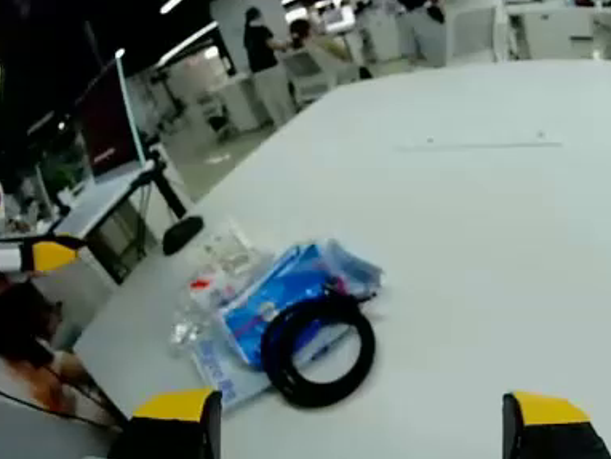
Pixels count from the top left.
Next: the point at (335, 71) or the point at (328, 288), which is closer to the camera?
the point at (328, 288)

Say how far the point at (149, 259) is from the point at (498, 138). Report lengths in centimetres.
69.5 cm

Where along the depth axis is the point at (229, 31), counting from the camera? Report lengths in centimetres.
446.2 cm

